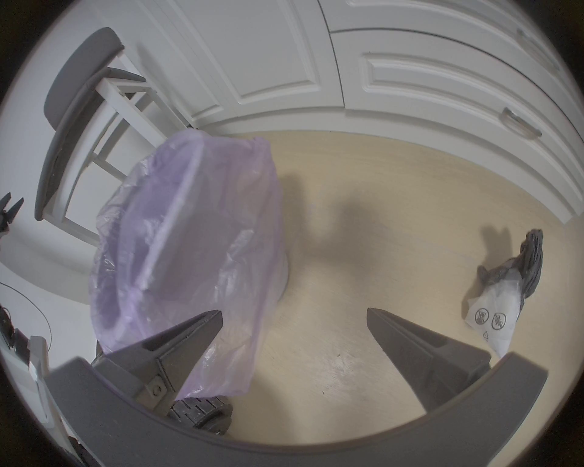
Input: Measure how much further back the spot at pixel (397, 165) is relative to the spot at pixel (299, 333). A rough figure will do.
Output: 6 cm
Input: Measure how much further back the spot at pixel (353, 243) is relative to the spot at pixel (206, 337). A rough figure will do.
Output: 20 cm
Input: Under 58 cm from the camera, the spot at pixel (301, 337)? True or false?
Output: true
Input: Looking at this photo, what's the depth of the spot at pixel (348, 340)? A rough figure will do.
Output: 21 cm
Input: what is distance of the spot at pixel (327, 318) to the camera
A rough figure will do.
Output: 24 cm
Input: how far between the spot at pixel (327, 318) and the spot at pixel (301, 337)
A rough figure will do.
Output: 5 cm
